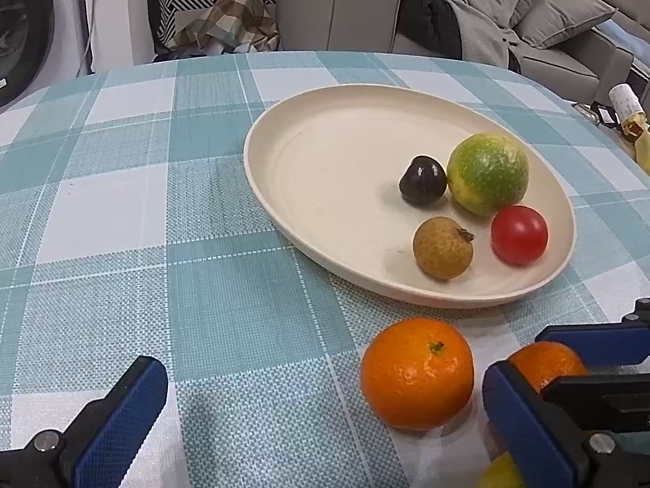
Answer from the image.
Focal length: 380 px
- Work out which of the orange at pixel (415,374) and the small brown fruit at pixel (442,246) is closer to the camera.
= orange
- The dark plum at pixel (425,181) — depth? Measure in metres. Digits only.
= 0.199
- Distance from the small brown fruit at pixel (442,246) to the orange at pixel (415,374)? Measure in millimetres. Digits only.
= 67
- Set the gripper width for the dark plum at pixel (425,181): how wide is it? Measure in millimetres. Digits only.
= 24
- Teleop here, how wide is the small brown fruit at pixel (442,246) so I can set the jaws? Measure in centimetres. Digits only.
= 2.9
